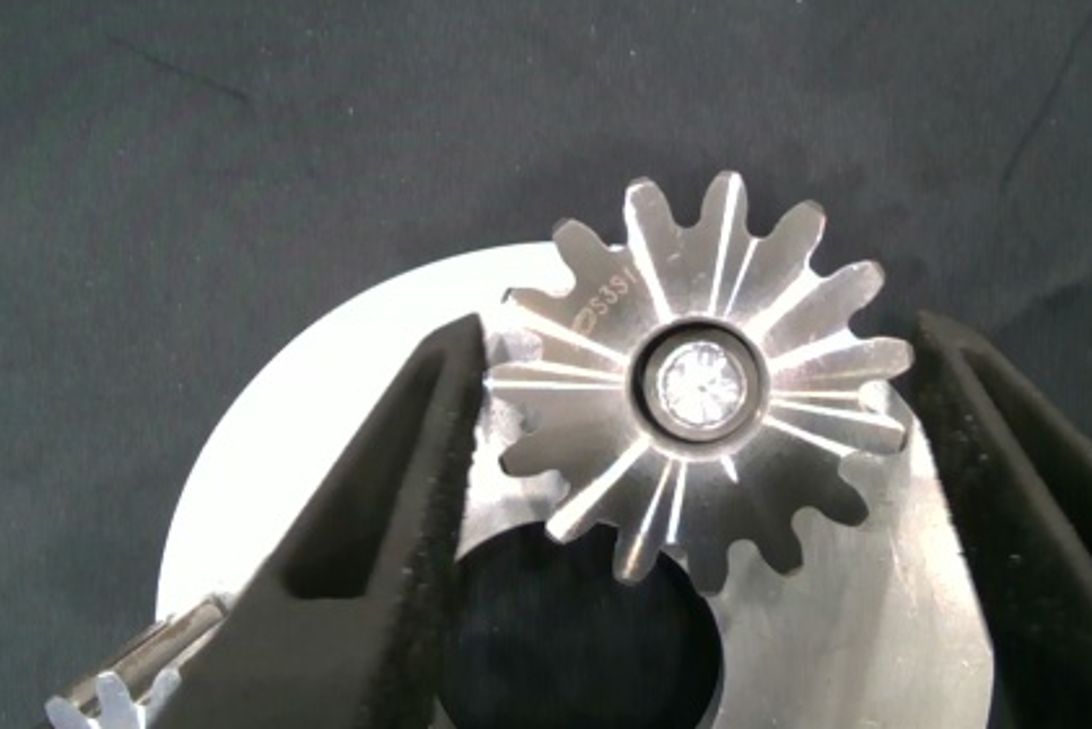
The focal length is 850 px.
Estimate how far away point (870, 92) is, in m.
0.13
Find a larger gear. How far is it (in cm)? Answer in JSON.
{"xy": [704, 382], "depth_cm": 10.4}
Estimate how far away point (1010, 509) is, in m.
0.09
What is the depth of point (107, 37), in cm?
13.5
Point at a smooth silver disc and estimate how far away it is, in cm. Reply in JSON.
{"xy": [299, 455], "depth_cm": 12.8}
